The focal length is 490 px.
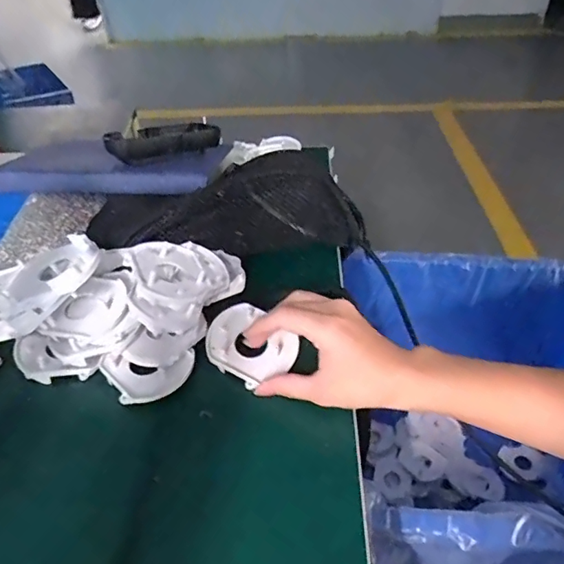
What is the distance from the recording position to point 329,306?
33.9 cm

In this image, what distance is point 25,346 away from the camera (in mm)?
386

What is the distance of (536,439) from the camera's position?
0.329 m

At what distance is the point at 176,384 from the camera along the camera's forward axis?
14.30 inches

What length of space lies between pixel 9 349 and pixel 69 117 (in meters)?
1.445

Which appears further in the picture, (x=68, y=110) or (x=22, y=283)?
(x=68, y=110)

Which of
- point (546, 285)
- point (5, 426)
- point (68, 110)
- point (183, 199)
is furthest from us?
point (68, 110)

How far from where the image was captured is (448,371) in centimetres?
34.3

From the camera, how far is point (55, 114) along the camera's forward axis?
1.584m

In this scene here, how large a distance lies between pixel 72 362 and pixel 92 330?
2.9 centimetres

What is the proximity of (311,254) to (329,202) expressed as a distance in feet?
0.194

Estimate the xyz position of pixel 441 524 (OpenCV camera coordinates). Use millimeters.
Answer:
(148, 224, 452)

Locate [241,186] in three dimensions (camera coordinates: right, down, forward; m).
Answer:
(-0.038, -0.088, 0.455)

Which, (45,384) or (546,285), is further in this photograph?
(546,285)

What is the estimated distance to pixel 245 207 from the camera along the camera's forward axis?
45.4 cm

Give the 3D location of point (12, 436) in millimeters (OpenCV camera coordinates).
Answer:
(-193, 110, 350)

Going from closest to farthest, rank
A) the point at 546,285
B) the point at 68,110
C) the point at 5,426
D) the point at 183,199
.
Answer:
the point at 5,426
the point at 183,199
the point at 546,285
the point at 68,110

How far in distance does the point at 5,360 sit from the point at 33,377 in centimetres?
3.1

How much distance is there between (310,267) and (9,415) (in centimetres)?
27.1

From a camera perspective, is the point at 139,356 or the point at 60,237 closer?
the point at 139,356

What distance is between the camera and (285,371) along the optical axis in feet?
1.200

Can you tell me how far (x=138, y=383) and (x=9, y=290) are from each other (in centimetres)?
12.5

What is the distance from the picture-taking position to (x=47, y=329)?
372 millimetres
